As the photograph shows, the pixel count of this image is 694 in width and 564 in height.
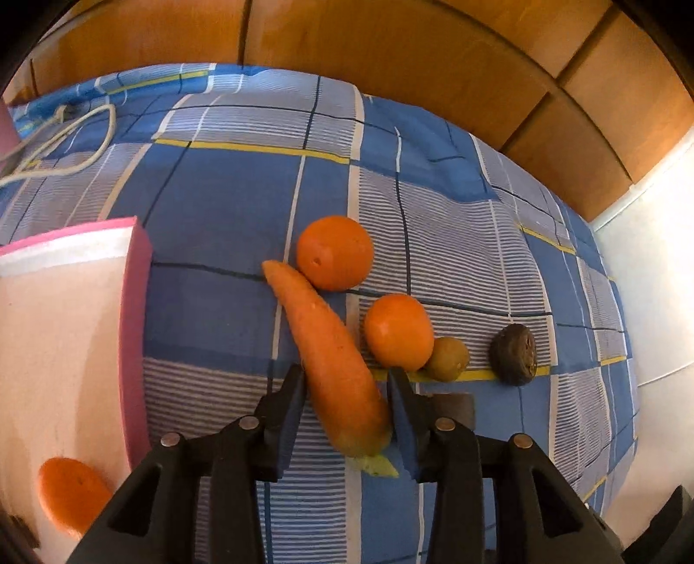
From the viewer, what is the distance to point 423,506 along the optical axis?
4.33 inches

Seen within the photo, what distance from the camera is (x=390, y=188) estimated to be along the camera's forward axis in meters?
0.192

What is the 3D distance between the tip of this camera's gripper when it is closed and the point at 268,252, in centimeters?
7.8

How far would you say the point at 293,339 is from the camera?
13.1 cm

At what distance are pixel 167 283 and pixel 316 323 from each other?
0.084 meters

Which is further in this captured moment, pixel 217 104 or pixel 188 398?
pixel 217 104

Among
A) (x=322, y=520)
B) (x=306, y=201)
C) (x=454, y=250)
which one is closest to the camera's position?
(x=322, y=520)

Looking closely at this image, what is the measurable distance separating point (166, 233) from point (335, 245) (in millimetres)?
103

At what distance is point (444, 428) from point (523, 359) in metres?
0.112

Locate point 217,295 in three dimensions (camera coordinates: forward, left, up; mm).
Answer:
(127, 65, 3)

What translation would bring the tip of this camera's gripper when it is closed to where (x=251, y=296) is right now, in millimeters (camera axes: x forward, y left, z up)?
(2, 48, 38)

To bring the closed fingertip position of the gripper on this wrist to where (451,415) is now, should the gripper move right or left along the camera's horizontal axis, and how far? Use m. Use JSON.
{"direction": "right", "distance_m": 0.049}

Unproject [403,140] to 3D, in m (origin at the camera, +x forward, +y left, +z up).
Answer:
(0.208, -0.054, 0.148)

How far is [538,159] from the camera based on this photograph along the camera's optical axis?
31.4cm

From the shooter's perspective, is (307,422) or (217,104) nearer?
(307,422)

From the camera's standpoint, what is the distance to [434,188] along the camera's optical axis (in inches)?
8.24

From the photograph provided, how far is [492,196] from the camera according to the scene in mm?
207

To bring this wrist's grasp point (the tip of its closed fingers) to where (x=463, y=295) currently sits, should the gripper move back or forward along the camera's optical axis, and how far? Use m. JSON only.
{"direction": "forward", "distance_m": 0.045}

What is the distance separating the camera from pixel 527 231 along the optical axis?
24.1cm

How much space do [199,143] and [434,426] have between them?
0.234 meters

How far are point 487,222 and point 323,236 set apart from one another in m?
0.165

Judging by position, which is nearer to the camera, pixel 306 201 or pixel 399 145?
pixel 306 201

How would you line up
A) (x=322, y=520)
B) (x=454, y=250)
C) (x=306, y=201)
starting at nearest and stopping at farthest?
(x=322, y=520), (x=306, y=201), (x=454, y=250)

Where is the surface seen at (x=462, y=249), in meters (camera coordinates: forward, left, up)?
(0.192, -0.093, 0.041)

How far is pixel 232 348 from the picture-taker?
0.120 m

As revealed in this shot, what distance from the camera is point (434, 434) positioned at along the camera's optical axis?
0.073 m

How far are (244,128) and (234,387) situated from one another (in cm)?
19.2
